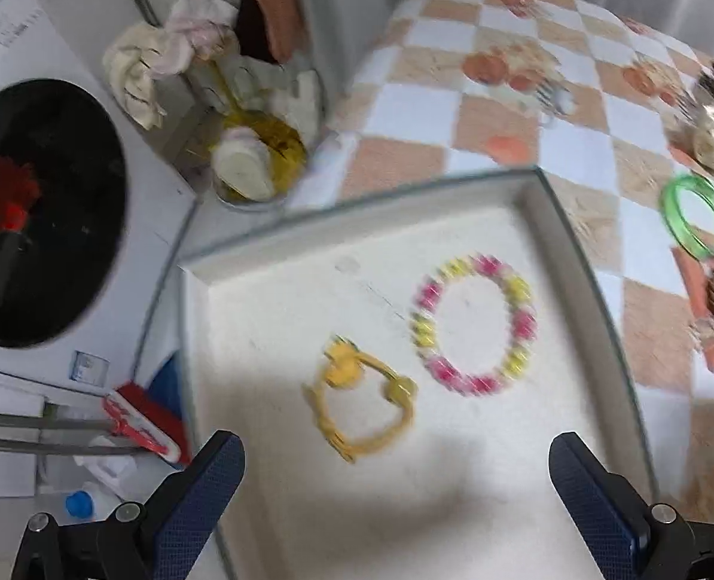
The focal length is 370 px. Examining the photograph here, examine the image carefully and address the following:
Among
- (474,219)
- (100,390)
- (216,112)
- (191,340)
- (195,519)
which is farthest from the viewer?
(216,112)

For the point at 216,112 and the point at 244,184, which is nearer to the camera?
the point at 244,184

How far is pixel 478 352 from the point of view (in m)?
0.18

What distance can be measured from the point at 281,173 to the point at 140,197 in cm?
36.3

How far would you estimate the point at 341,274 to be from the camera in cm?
21.0

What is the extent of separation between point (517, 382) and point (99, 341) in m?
0.86

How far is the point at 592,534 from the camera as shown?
0.06m

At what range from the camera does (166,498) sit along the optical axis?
0.07 meters

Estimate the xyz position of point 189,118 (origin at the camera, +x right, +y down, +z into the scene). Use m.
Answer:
(-0.593, -0.606, 1.096)

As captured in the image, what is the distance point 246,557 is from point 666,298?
29.9cm

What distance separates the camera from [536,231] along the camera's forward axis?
19.8 centimetres

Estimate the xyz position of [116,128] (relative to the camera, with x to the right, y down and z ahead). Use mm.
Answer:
(-526, -359, 621)

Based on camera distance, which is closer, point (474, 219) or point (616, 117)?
point (474, 219)

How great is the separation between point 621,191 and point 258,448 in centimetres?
29.4

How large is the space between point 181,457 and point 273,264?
0.58m

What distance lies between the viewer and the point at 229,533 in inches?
5.82

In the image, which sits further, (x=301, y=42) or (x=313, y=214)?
(x=301, y=42)

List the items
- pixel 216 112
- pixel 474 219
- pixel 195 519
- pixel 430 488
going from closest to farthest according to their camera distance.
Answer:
pixel 195 519 < pixel 430 488 < pixel 474 219 < pixel 216 112

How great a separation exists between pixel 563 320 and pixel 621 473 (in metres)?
0.09

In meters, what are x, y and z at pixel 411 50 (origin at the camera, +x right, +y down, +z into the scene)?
(0.043, -0.226, 0.291)

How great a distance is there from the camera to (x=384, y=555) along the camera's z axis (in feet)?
0.50

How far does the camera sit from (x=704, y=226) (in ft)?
0.62

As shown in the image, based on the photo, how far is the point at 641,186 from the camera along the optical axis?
21.0 centimetres
